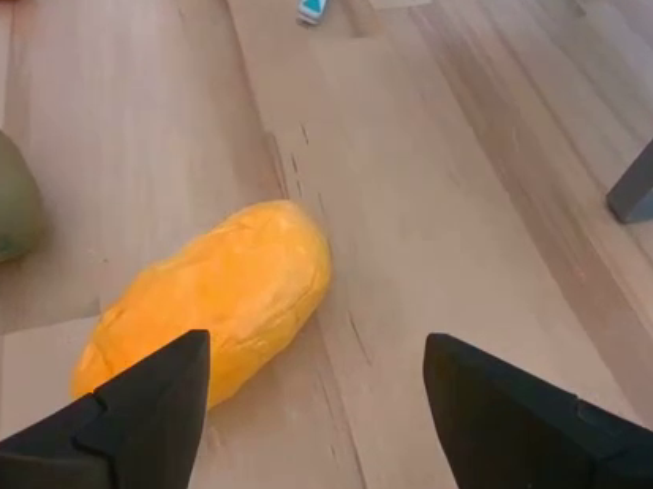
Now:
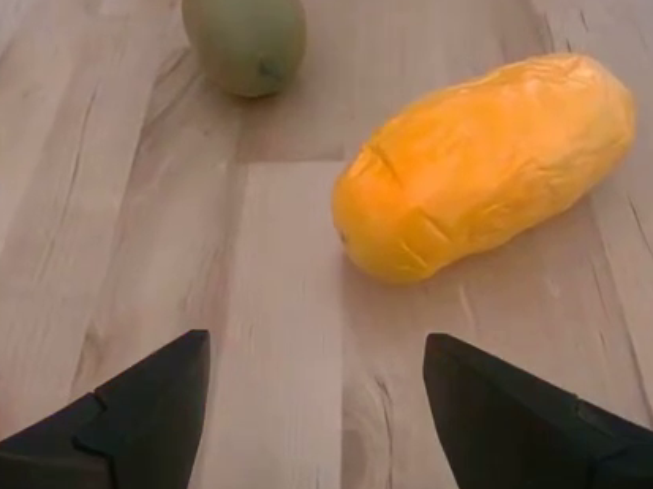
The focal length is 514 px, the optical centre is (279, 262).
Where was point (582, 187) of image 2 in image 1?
[290, 333]
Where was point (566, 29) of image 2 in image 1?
[291, 144]
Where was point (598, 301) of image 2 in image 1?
[329, 416]
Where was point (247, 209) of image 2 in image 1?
[7, 387]
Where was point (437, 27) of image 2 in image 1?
[179, 154]
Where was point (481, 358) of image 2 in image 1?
on the gripper
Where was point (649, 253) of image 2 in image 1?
[365, 360]
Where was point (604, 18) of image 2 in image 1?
[321, 129]
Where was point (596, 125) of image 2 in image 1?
[289, 283]
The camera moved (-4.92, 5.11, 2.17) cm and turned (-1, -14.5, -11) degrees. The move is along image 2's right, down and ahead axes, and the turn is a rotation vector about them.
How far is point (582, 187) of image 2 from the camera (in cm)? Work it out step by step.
In image 1: (290, 333)
Lens distortion: small
With the camera's turn undone = (290, 333) rotated by (1, 14.5, 11) degrees = (409, 340)
Parallax in x = 409 − 582 = -173 px
Pixels from centre = 409 − 279 = 130 px
Depth = (focal length × move right − pixels from centre × move ahead) ÷ parallax = (514 × (-4.92) − 130 × 2.17) ÷ (-173) = (-2528.88 − 282.1) ÷ (-173) = -2810.98 ÷ (-173) = 16.2 cm
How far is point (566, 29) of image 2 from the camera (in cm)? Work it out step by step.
In image 1: (291, 144)
Lens distortion: small
With the camera's turn undone = (291, 144) rotated by (1, 14.5, 11) degrees = (449, 147)
Parallax in y = 147 − 29 = 118 px
Pixels from centre = 147 − 262 = -115 px
Depth = (focal length × move down − pixels from centre × move ahead) ÷ parallax = (514 × 5.11 − (-115) × 2.17) ÷ 118 = (2626.54 − (-249.55)) ÷ 118 = 2876.09 ÷ 118 = 24.4 cm
